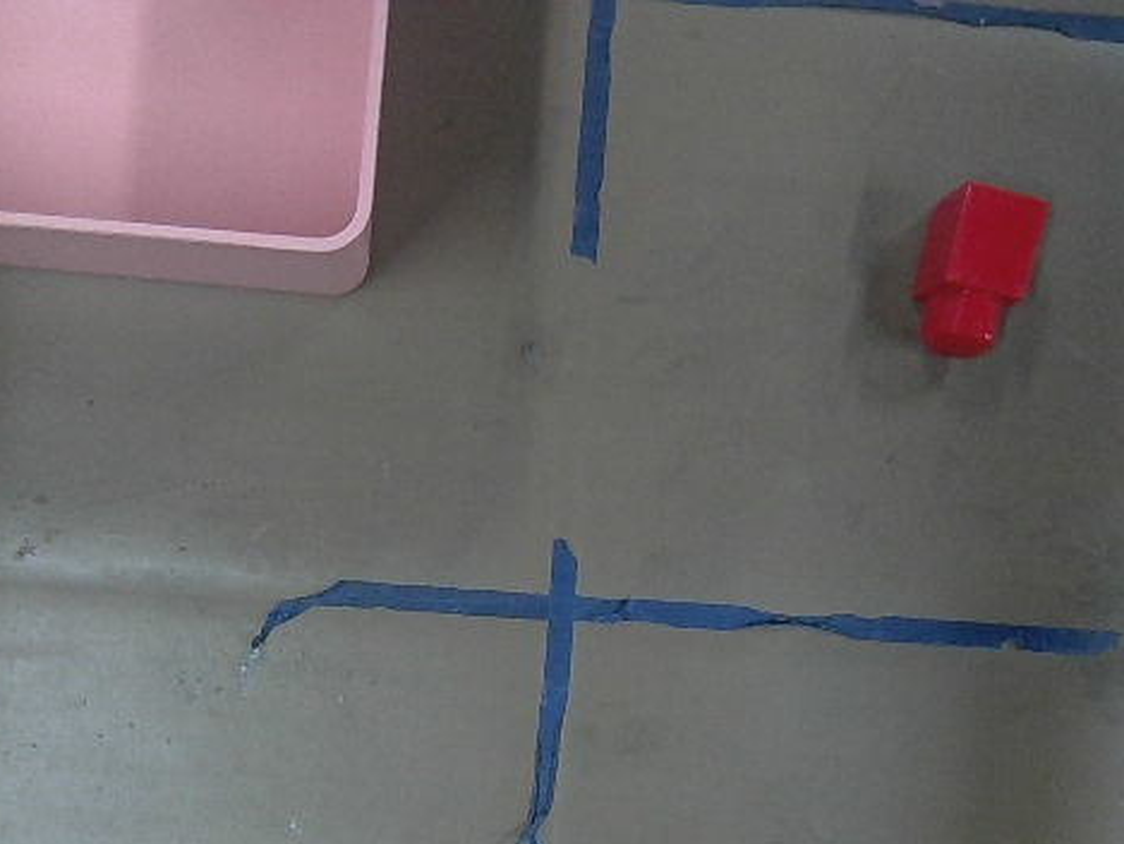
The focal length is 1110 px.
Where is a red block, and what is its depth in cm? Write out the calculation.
Location: (986, 228)
Edge pixels: (954, 355), (997, 188)
Apparent size = sqrt((997 - 954)^2 + (355 - 188)^2) = 172 px
Real size: about 6.0 cm
Depth = focal length * real size / apparent size = 1110 * 6.0 / 172 = 38.7 cm
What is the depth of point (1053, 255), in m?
0.433
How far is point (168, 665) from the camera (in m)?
0.429
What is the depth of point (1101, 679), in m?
0.440
